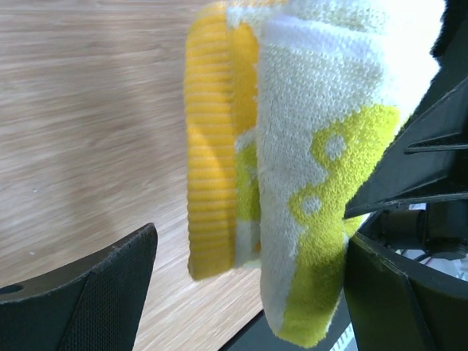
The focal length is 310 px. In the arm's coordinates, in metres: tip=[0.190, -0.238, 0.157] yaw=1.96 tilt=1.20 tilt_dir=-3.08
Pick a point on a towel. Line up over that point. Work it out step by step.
Towel: pixel (301, 88)
Where the gripper would land: (248, 231)
Offset right in the image ≈ -0.031 m (as if seen from straight overhead; perspective puts the point's pixel right of the landing spot)
Offset up in the image ≈ 0.035 m
Image right, in the arm's axes = (cos(yaw), sin(yaw)) = (cos(1.96), sin(1.96)) = (-0.379, 0.925)
Image up, in the arm's axes = (-sin(yaw), cos(yaw)) = (-0.925, -0.379)
Move = offset right · image right + offset up · image up = -0.031 · (-0.379, 0.925) + 0.035 · (-0.925, -0.379) = (-0.021, -0.042) m
Goal = tip + move = (0.190, -0.238) + (-0.021, -0.042) = (0.169, -0.280) m
Length of the move = √((-0.021)² + (-0.042)²) = 0.047 m
Lined up before the move (within 0.02 m)? 0.047 ≥ 0.02, so no
